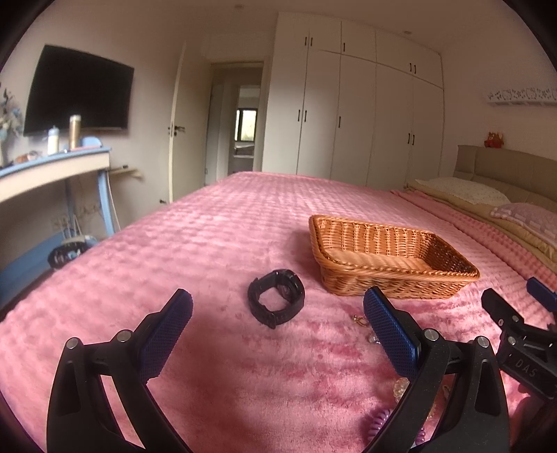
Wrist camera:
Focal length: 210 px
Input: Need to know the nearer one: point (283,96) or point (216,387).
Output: point (216,387)
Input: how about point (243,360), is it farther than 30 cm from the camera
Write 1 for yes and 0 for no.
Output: 0
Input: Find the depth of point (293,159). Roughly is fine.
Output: 207 cm
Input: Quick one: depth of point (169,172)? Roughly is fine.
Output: 199 cm
